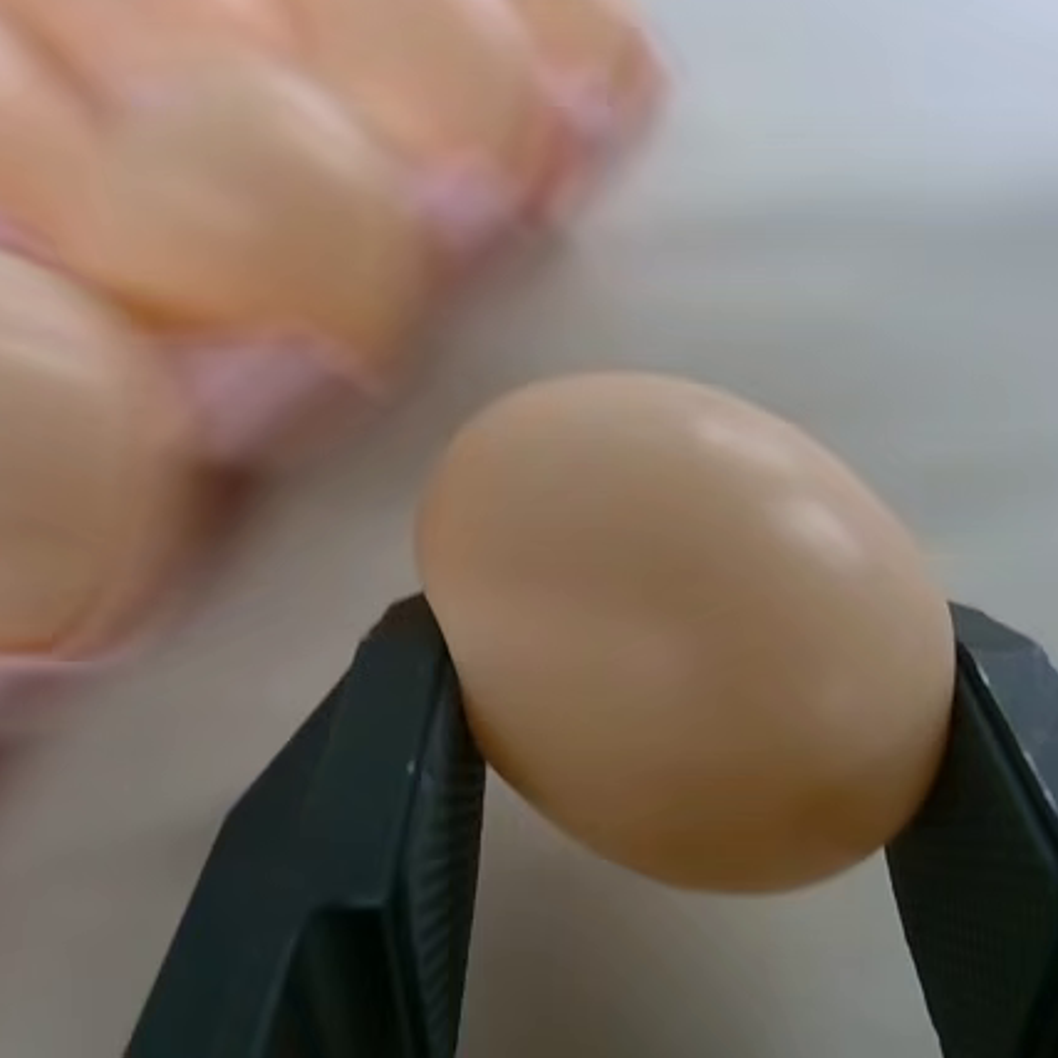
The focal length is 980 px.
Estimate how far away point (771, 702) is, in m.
0.07
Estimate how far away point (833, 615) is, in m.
0.07
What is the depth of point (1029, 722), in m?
0.07
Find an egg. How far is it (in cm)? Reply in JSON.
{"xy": [697, 630], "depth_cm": 7.1}
